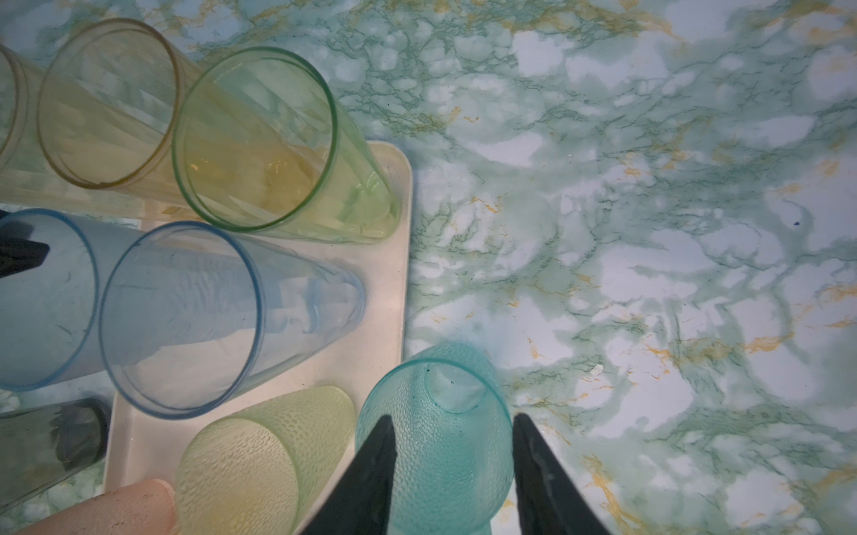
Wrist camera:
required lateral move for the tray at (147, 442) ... Left
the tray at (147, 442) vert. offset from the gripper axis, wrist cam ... 7.1 inches down
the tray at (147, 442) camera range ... 11.1 inches
